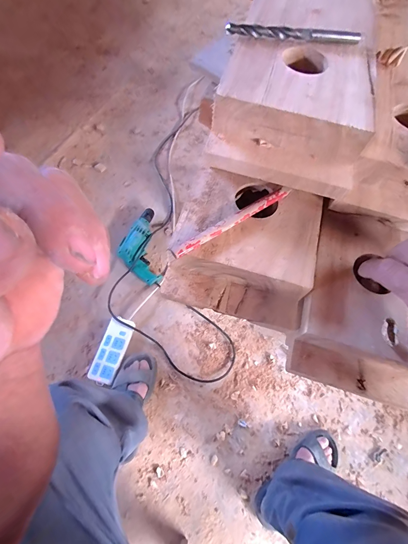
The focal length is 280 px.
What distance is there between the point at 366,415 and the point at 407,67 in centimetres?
87.7

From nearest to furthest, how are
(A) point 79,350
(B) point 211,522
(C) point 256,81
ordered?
1. (C) point 256,81
2. (B) point 211,522
3. (A) point 79,350

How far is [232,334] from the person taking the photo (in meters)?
0.91

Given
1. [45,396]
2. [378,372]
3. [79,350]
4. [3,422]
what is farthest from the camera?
[79,350]

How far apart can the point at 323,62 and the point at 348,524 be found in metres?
0.55

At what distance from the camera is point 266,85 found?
0.24 m

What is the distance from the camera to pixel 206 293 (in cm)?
27.6

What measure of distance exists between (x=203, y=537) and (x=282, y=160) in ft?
2.90

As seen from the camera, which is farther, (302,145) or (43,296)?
(302,145)

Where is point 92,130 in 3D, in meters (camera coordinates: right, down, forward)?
(-0.518, -0.659, 1.309)

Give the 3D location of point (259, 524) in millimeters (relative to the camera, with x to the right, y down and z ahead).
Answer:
(142, 647, 720)

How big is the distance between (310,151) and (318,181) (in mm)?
31

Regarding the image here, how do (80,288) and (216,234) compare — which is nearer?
(216,234)

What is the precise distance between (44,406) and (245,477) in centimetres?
74.2

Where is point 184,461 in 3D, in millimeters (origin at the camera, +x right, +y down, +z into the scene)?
(-54, 516, 765)

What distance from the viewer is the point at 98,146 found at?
51.05 inches

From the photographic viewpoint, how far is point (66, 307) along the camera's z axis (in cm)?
93.0

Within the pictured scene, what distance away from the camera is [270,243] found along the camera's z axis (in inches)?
10.51

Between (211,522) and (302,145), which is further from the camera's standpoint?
(211,522)

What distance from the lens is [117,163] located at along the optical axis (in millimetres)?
1264

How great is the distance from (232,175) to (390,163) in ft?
0.49

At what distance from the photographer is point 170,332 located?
2.967 feet

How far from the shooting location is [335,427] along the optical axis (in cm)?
81.9
